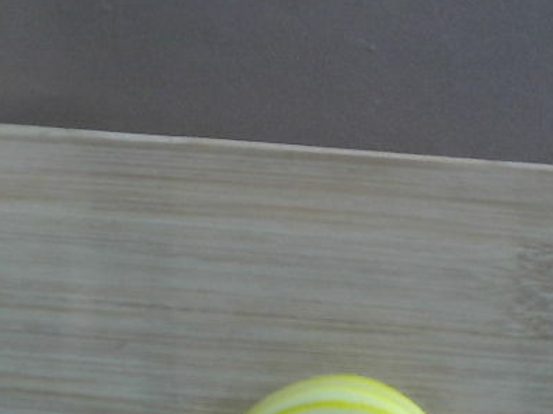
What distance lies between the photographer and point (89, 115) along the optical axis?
0.606 ft

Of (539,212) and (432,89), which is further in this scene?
(432,89)

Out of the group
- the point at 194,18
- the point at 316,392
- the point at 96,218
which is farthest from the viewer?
the point at 194,18

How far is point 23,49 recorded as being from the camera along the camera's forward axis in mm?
187

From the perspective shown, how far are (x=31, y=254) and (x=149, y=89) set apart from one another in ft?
0.18

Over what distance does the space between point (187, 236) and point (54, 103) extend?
2.35 inches

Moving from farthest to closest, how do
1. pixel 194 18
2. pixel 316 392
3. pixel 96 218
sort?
pixel 194 18, pixel 96 218, pixel 316 392

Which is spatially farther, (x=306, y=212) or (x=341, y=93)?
(x=341, y=93)

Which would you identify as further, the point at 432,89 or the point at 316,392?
the point at 432,89

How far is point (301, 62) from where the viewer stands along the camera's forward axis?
182mm

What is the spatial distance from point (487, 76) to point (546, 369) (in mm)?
80

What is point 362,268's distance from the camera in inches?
6.25

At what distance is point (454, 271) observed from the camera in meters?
0.16

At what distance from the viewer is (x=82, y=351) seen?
0.531ft

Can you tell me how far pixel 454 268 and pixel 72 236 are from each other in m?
0.10

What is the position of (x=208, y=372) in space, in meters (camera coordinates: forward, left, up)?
(0.160, 0.017, -0.041)

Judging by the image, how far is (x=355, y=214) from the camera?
160 mm

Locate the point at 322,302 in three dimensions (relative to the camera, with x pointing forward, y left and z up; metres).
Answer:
(0.159, -0.011, -0.023)

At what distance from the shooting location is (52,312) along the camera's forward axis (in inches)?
6.40

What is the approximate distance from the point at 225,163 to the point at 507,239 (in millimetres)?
72

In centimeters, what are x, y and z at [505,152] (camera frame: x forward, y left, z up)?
(17.6, -6.3, 1.5)

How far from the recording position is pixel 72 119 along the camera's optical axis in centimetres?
18.5

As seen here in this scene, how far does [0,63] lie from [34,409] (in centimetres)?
9.6
